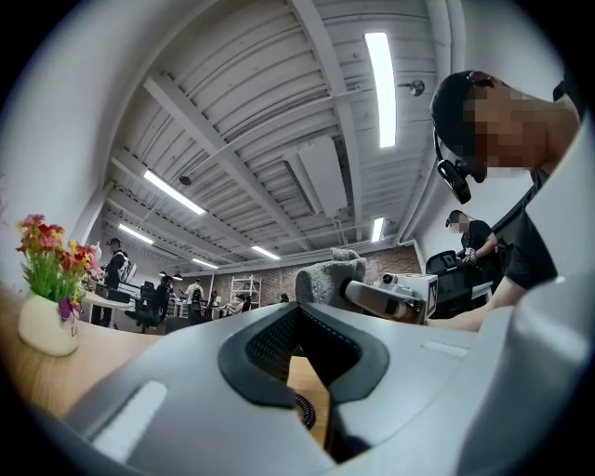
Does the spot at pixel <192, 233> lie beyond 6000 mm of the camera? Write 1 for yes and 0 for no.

0

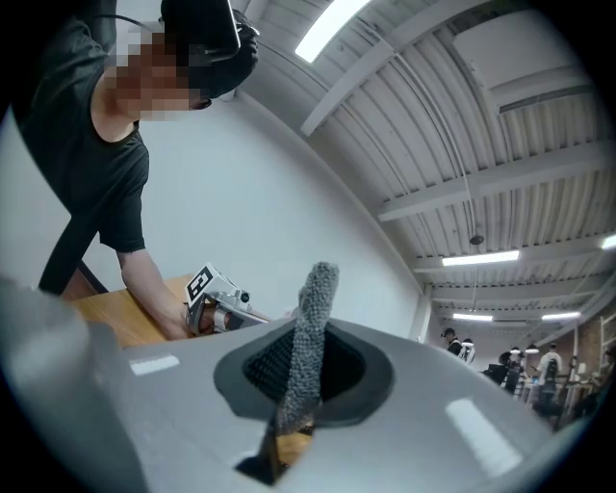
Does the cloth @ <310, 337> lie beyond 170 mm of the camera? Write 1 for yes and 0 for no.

0

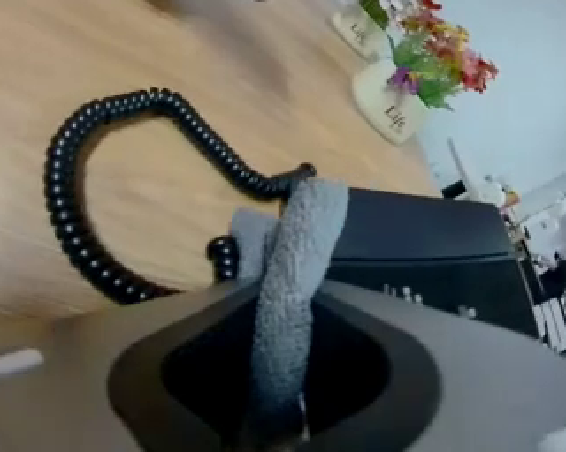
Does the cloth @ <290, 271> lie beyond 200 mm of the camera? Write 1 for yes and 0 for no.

0

